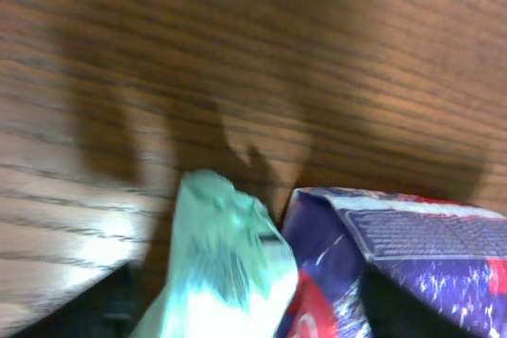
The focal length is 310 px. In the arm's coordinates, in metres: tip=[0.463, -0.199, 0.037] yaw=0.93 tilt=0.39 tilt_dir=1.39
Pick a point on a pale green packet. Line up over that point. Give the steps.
Pale green packet: pixel (226, 295)
Going straight down, the gripper lands at: (241, 277)
Offset right in the picture: about -0.006 m
Offset up in the picture: about -0.002 m
Picture right, in the arm's axes = (cos(yaw), sin(yaw)) = (cos(0.93), sin(0.93)) = (0.598, 0.802)
Picture up, in the arm's axes = (-sin(yaw), cos(yaw)) = (-0.802, 0.598)
Move = offset right * picture right + offset up * picture up = -0.006 * (0.598, 0.802) + (-0.002) * (-0.802, 0.598) = (-0.002, -0.006) m
Target = tip + move = (0.463, -0.199) + (-0.002, -0.006) = (0.461, -0.205) m
Length of the move = sqrt((-0.002)^2 + (-0.006)^2) = 0.006 m
Lined up before moving (within 0.02 m)? 0.006 < 0.02, so yes
